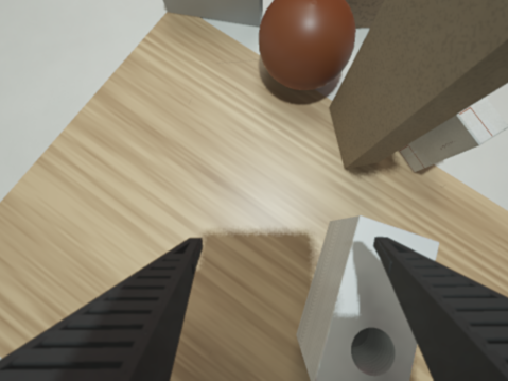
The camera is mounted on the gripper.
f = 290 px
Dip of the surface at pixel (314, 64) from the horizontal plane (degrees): 62
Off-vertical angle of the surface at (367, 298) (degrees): 90
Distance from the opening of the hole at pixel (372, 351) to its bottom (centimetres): 3.3
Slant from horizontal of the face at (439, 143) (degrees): 90
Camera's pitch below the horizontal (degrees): 81
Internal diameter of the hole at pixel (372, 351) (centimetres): 2.0
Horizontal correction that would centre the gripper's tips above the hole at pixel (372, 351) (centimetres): 6.4
